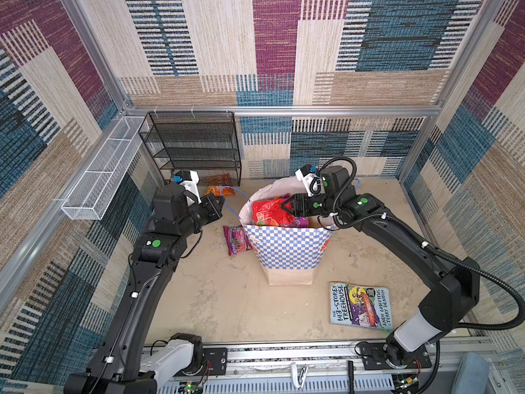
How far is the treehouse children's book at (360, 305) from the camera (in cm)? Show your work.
Endpoints: (330, 302), (390, 308)
True size: about 19.7 cm
Apparent size = sqrt((390 - 330)^2 + (308 - 302)^2) = 60 px
Focal length: about 250 px
Depth = focal length * true size / apparent size = 250 * 19.7 / 60 = 82.1 cm
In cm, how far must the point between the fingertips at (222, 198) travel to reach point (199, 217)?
13.3
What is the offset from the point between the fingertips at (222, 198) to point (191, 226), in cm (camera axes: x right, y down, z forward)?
-4.2, 6.8, -14.5
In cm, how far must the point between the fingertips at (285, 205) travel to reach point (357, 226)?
26.0
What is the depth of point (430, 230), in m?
1.077
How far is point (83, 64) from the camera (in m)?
0.764
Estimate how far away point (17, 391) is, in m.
0.542
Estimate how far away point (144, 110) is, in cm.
94.4
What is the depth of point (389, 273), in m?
0.936
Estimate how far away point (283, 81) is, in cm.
90.8
